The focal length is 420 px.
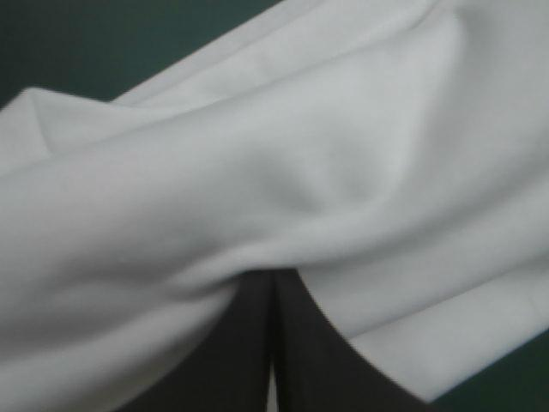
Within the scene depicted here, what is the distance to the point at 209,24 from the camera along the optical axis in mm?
115

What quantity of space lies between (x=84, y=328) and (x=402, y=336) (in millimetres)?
94

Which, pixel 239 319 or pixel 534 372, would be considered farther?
pixel 534 372

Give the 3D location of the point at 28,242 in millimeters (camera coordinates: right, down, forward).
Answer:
(-54, 13, 96)

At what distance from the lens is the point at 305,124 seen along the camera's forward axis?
0.111 metres

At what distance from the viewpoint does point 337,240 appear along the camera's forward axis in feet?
0.368

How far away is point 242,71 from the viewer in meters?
0.119

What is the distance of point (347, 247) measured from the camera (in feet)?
0.370

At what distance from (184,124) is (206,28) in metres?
0.028

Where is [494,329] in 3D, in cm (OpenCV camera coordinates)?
(7.4, 4.8, 14.2)

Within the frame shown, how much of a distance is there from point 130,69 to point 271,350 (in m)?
0.080

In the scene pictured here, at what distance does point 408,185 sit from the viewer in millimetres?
116

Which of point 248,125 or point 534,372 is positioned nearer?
point 248,125

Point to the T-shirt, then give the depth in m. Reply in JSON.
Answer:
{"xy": [300, 154], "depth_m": 0.110}

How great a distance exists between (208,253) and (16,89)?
0.206 feet

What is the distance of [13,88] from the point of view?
106 mm

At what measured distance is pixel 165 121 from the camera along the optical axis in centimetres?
10.9
